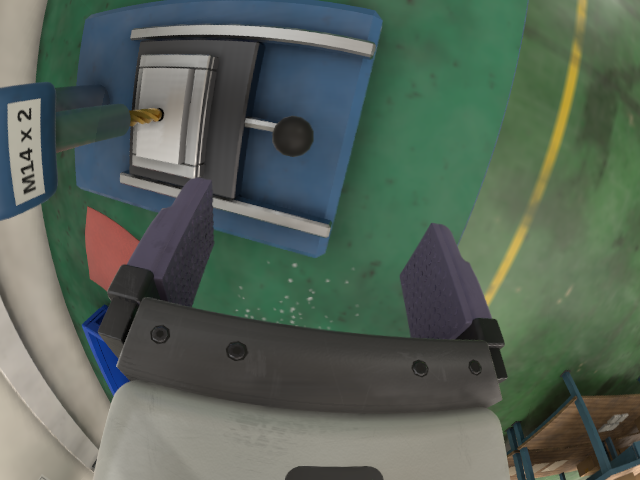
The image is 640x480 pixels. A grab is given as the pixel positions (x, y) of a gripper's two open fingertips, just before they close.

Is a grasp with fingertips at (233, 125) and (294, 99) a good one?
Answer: No

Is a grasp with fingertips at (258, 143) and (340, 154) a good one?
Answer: Yes

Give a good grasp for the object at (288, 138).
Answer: [[269, 133], [331, 135]]

